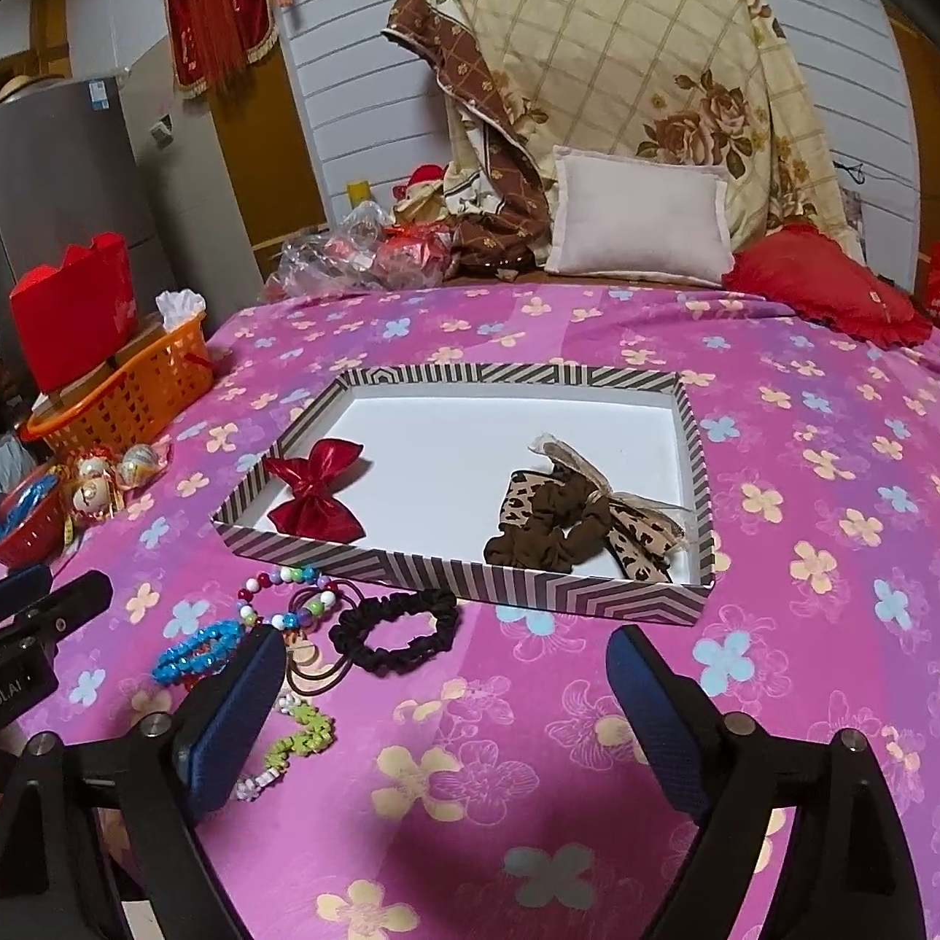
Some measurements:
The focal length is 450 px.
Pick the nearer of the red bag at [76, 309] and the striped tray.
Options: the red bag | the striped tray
the striped tray
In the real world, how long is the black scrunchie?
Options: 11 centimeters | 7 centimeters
7 centimeters
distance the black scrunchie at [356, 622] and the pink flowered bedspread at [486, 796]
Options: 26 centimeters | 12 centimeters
12 centimeters
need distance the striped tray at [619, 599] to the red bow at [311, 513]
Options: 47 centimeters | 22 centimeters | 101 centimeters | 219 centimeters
22 centimeters
